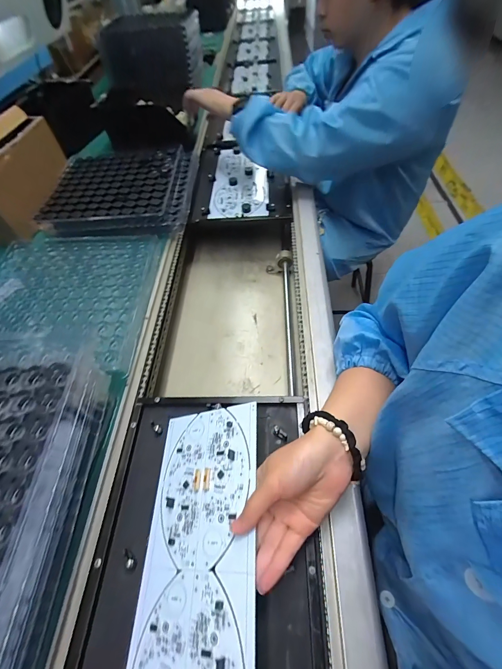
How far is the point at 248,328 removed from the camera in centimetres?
61.4

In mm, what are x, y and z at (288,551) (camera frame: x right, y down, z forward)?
(34, 196, 274)

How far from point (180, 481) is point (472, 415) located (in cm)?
29.7

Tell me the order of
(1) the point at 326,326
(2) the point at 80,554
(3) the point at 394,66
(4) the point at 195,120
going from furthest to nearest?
(4) the point at 195,120
(3) the point at 394,66
(1) the point at 326,326
(2) the point at 80,554

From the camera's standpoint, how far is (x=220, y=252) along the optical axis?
2.390 ft

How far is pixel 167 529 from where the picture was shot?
328mm

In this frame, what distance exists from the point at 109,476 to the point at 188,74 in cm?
122.7

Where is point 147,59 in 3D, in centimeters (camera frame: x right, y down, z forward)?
(-37.0, -98.3, 108.1)

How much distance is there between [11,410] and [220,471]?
0.716 feet

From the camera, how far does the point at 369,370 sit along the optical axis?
348 millimetres

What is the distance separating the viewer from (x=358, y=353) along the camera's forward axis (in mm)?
355

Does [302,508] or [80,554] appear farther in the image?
[80,554]

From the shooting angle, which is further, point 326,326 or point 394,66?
point 394,66

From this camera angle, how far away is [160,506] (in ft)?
1.14

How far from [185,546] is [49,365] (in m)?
0.24

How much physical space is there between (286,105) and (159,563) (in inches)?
38.74

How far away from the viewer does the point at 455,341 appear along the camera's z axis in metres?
0.21

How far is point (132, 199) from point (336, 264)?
0.60 meters

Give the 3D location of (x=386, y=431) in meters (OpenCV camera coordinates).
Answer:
(0.128, 0.092, 0.287)

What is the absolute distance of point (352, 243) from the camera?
0.91m

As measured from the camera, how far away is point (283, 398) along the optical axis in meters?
0.41

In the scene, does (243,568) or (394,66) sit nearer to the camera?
(243,568)

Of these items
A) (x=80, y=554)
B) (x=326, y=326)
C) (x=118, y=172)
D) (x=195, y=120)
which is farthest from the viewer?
(x=195, y=120)
